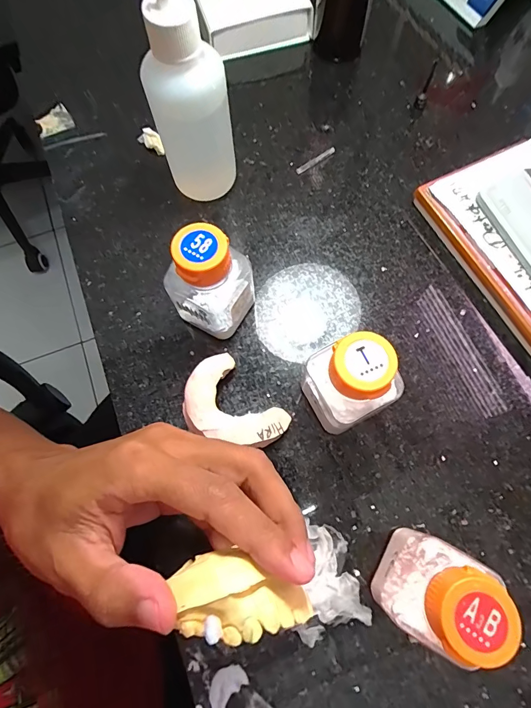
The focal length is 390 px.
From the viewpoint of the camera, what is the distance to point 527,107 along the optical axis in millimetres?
444

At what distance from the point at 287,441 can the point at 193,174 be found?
0.647 ft

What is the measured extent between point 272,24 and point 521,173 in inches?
9.49

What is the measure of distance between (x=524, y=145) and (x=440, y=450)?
0.730 feet

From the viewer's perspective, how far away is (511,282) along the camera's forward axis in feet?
0.80

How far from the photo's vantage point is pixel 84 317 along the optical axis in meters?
1.47

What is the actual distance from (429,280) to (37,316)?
1479mm

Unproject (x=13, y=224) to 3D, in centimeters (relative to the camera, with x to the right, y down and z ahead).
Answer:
(-79.4, -40.9, 121.6)

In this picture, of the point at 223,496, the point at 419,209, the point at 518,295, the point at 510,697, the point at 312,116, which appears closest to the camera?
the point at 223,496

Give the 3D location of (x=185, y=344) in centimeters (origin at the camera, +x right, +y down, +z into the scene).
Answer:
(-5.3, -0.7, 25.7)

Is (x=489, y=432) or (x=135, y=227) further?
(x=135, y=227)

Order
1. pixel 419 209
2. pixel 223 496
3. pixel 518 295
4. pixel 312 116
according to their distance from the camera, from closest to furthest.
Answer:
pixel 223 496 → pixel 518 295 → pixel 419 209 → pixel 312 116

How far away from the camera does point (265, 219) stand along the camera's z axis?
28.6 cm

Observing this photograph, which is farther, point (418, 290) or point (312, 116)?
point (312, 116)

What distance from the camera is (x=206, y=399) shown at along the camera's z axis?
221 millimetres

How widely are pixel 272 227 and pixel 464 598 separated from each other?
0.24m

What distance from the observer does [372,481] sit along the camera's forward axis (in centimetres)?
22.6

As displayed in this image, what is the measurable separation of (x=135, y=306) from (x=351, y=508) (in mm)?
189

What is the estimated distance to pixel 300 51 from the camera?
35.2 cm

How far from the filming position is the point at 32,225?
51.25 inches

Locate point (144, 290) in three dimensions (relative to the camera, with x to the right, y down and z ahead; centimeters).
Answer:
(-8.4, -4.4, 26.7)

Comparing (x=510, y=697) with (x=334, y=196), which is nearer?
(x=510, y=697)

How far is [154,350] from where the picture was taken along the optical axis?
256mm
